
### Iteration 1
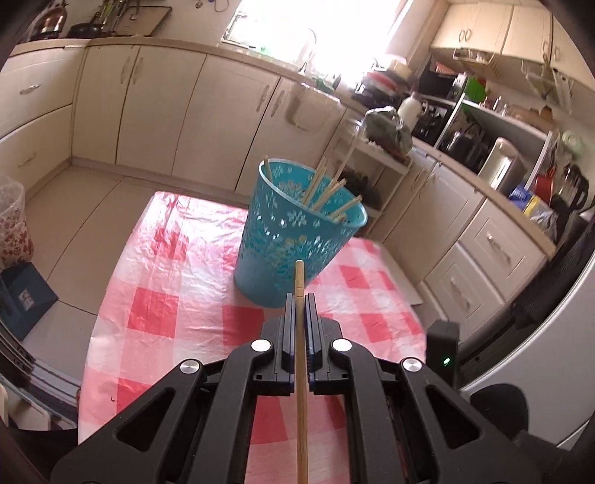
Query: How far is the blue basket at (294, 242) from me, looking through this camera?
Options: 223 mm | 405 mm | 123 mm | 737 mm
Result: 223 mm
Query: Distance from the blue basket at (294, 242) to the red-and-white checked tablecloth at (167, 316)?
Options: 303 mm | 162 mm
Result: 162 mm

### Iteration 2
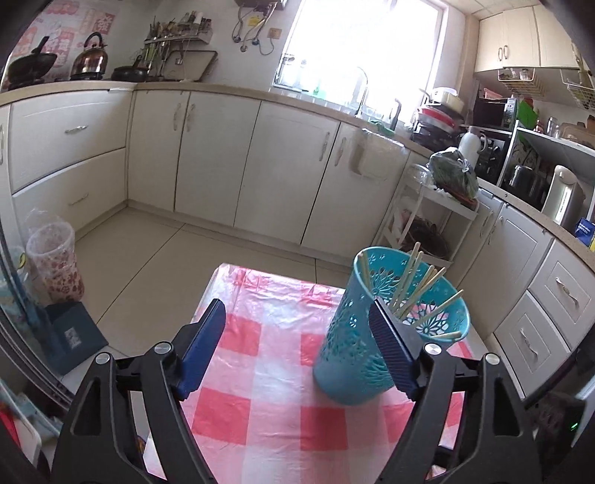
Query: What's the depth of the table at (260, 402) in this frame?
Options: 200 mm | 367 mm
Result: 200 mm
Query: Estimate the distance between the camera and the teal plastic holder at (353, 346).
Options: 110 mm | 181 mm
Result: 181 mm
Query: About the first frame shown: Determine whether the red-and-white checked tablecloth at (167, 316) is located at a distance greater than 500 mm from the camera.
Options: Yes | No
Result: No
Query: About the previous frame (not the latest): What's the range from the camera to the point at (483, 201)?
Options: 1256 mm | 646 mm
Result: 646 mm
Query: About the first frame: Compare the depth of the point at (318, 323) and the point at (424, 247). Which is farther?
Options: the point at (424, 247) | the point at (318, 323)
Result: the point at (424, 247)
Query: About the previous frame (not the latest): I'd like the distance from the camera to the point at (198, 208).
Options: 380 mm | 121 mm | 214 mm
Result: 380 mm
